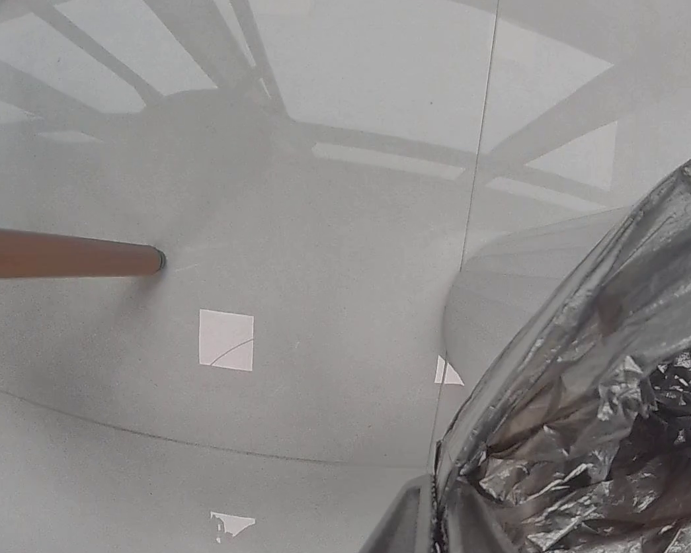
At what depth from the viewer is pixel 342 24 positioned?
0.286m

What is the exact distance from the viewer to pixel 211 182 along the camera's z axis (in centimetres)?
31.0

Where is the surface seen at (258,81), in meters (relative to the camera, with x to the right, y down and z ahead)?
(-0.085, -0.177, 0.297)

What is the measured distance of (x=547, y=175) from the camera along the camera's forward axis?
29.1 centimetres

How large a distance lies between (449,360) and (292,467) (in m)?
0.199

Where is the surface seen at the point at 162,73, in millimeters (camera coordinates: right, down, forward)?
(-186, -195, 301)

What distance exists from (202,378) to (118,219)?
0.578 ft

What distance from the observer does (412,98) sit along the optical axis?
290mm

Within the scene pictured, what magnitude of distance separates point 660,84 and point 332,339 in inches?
18.75

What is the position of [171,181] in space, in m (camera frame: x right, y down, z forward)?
(-0.165, -0.088, 0.312)

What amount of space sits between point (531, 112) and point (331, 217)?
8.57 inches

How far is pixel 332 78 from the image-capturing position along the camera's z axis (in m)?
0.293

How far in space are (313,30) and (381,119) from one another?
0.111m

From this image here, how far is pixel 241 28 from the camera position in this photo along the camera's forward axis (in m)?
0.292

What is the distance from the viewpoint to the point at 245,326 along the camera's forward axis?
1.055ft

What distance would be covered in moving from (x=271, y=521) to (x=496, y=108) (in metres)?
0.494

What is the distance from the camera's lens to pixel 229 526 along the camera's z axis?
34.1 cm

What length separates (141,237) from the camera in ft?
1.049
